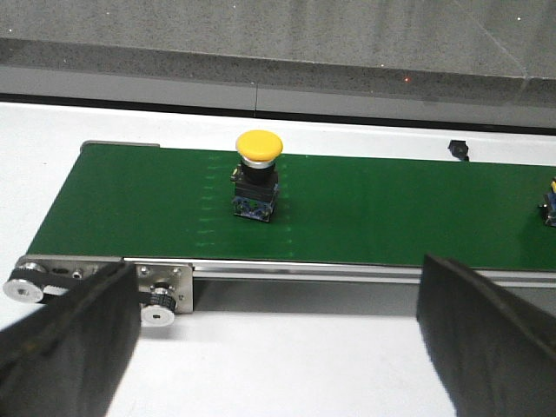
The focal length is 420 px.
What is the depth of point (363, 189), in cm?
42.2
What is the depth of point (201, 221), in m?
0.372
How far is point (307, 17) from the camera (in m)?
0.704
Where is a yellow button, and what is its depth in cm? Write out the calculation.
Location: (255, 145)
Edges: (236, 145), (282, 145)
Span in pixels = 282 - 236 = 46 px
Actual span ~ 3.7 cm
Distance = focal length * actual span / span in pixels = 420 * 3.7 / 46 = 33.8 cm
